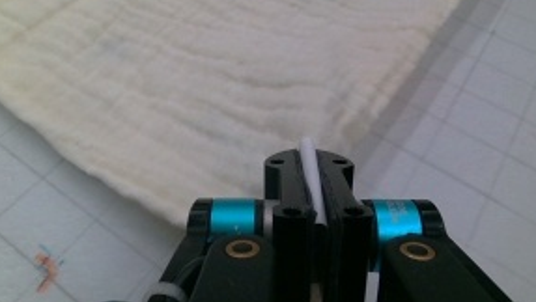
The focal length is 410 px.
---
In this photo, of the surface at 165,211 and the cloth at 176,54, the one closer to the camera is the surface at 165,211.
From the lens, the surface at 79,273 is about 112 mm away.
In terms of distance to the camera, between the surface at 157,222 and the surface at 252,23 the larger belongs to the surface at 252,23.
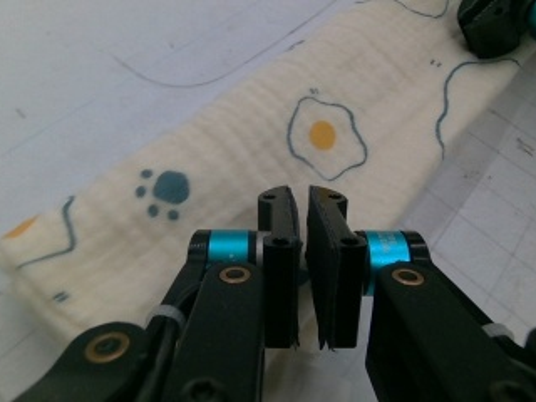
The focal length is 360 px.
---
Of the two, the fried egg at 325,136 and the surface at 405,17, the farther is the surface at 405,17.
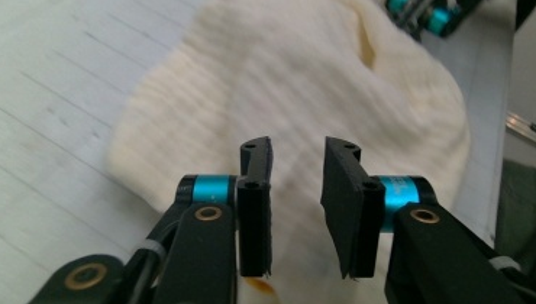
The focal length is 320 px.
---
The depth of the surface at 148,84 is 163 mm.
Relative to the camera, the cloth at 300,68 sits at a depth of 171 mm.
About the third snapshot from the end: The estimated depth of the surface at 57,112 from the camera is 141 mm.
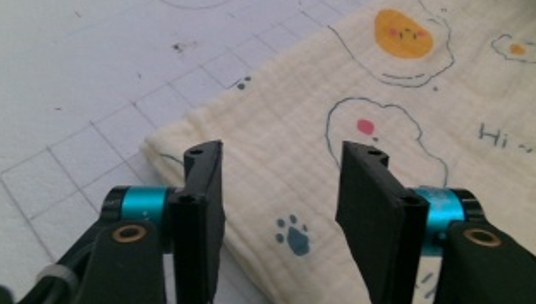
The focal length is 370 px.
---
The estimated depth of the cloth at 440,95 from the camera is 201 mm.
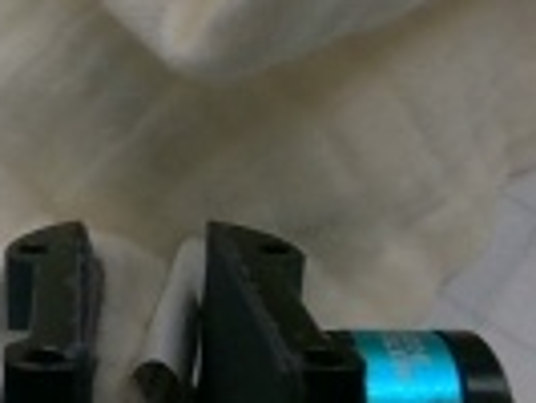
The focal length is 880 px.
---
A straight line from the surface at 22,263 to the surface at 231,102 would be 31 mm long.
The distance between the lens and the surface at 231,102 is 101 mm.
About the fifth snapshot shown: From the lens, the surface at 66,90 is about 103 mm away.
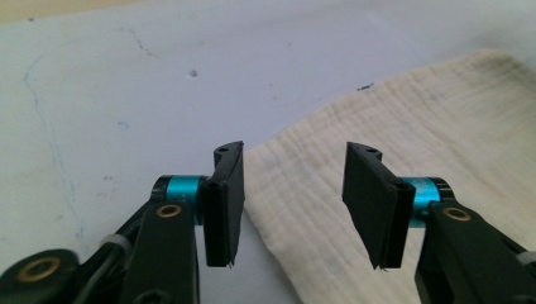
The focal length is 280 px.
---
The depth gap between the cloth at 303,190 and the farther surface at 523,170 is 35 mm.
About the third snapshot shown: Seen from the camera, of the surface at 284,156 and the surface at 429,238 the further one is the surface at 284,156.
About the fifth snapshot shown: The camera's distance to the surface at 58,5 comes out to 109 mm.
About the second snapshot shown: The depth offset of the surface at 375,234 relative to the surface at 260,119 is -37 mm.
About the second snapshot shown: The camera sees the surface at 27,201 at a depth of 116 mm.
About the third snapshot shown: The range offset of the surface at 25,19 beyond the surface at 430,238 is 107 mm.
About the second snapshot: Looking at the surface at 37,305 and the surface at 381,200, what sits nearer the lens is the surface at 37,305.
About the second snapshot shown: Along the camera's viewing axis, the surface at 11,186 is 118 mm out.
